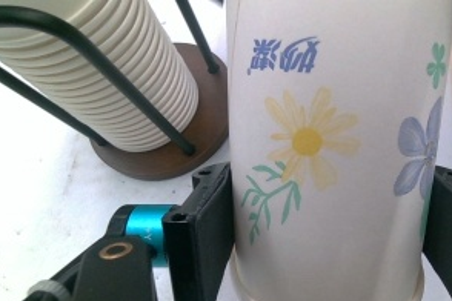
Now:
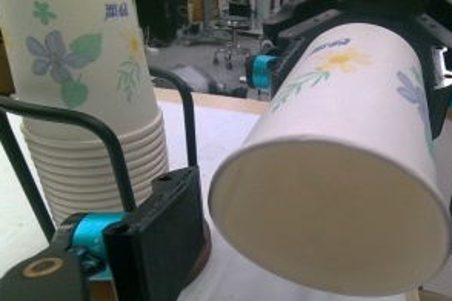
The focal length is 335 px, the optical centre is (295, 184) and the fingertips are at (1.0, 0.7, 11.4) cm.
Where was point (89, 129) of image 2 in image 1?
[36, 29]
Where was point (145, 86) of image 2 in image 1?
out of view
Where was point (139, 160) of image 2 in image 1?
[116, 34]
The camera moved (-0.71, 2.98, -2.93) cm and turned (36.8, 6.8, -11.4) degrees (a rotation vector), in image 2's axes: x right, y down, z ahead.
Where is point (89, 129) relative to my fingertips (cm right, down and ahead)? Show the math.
In image 1: (36, 29)
Lens distortion: small
Without the rotation = (36, 29) rotated by (-36.8, -6.8, 11.4) degrees = (19, 200)
Disparity in y = 200 - 129 = 71 px
Pixels from centre = 200 - 184 = 16 px
Depth = (focal length · move down - pixels from centre · move ahead) / disparity = (335 · 2.98 - 16 · (-2.93)) / 71 = (998.3 - (-46.88)) / 71 = 1045.18 / 71 = 14.7 cm
Right of the camera = (x - centre x) · depth / focal length = (89 - 295) · 14.7 / 335 = -9.0 cm
Down from the camera = (y - centre y) · depth / focal length = (129 - 184) · 14.7 / 335 = -2.4 cm
Offset = (right, down, depth) - fingertips = (-9.0, -2.4, 14.7) - (1.0, 0.7, 11.4) = (-10.0, -3.1, 3.3) cm
Between the fingers? no
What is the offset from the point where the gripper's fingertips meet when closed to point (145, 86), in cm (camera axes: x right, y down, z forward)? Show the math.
In image 1: out of view, so can't triangulate
Estimated depth ≈ 18.6 cm
Right of the camera = (x - centre x) · depth / focal length = (145 - 295) · 18.6 / 335 = -8.3 cm
Down from the camera = (y - centre y) · depth / focal length = (86 - 184) · 18.6 / 335 = -5.4 cm
Offset = (right, down, depth) - fingertips = (-8.3, -5.4, 18.6) - (1.0, 0.7, 11.4) = (-9.3, -6.1, 7.2) cm
Between the fingers? no
